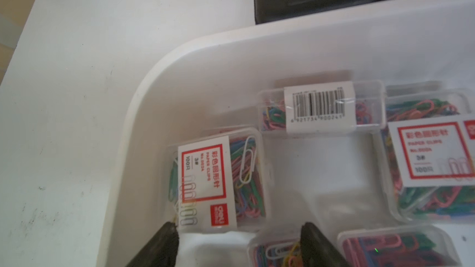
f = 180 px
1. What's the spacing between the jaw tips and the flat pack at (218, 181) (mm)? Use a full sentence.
The distance from the fingertips to the flat pack at (218, 181) is 27 mm.
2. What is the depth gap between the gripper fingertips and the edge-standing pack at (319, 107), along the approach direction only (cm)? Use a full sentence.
Along the gripper's pointing direction, the edge-standing pack at (319, 107) lies ahead of the fingertips by 3 cm.
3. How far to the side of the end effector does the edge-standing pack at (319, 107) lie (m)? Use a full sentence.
Centering the tool tip on the edge-standing pack at (319, 107) calls for a sideways translation of 0.04 m to the right.
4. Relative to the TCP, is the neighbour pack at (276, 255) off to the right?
Yes
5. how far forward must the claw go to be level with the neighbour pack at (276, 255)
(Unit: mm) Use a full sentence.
Depth-wise, along the approach, the neighbour pack at (276, 255) lies in front of the fingers by 6 mm.
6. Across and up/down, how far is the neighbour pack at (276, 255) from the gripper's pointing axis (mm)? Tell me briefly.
You'd move 23 mm to the right and 29 mm down.
